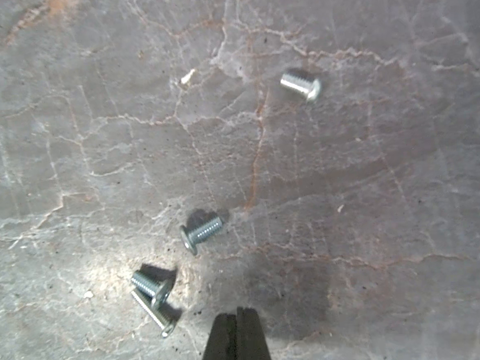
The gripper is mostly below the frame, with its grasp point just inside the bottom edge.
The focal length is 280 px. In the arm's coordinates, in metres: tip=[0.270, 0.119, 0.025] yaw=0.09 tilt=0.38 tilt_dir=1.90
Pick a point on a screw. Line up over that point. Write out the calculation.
Screw: at (193, 236)
Going straight down, the gripper lands at: (240, 306)
Error right in the image ~ -0.017 m
Error up in the image ~ 0.029 m
Image right, in the arm's axes = (cos(yaw), sin(yaw)) = (cos(0.09), sin(0.09)) = (0.996, 0.090)
Image up, in the arm's axes = (-sin(yaw), cos(yaw)) = (-0.090, 0.996)
Move = error right * image right + error up * image up = -0.017 * (0.996, 0.090) + 0.029 * (-0.090, 0.996) = (-0.020, 0.027) m
Target = tip + move = (0.270, 0.119) + (-0.020, 0.027) = (0.250, 0.146) m
Length of the move = sqrt((-0.020)**2 + 0.027**2) = 0.034 m
Already lined up (within 0.02 m)? 0.034 >= 0.02, so no
